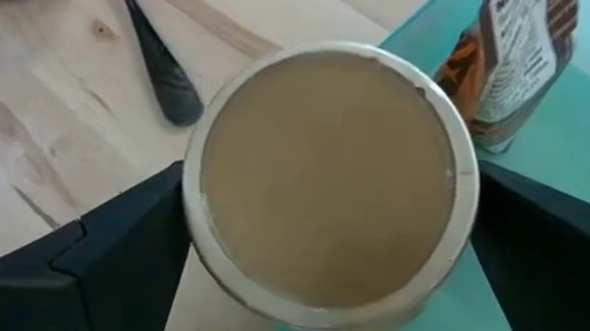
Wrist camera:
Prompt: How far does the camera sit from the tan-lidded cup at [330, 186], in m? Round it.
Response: 0.09

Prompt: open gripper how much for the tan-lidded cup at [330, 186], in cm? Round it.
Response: 6

